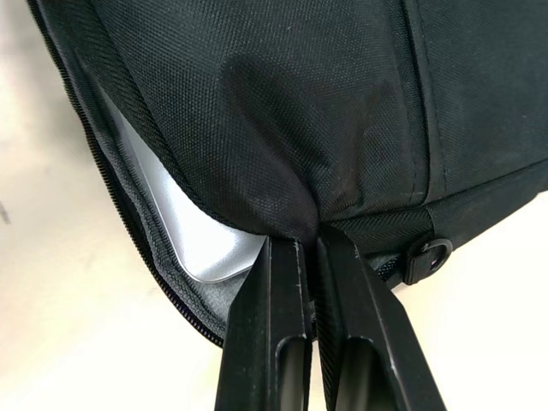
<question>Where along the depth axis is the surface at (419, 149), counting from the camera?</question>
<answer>107 mm</answer>
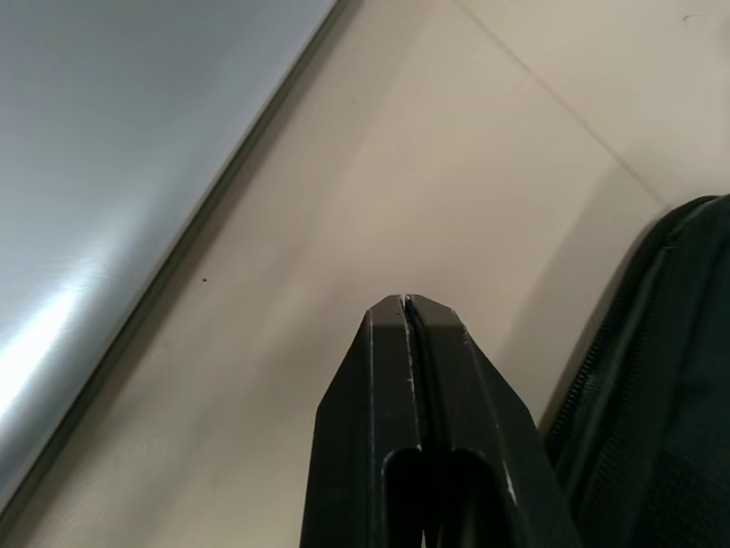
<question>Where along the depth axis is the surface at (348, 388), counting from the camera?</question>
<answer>67 mm</answer>
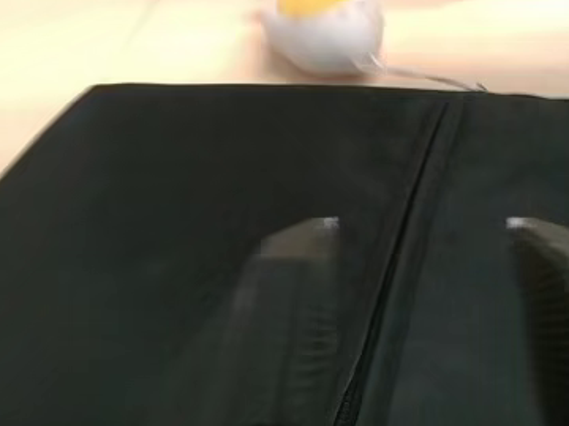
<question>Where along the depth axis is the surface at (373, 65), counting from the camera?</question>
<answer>323 mm</answer>
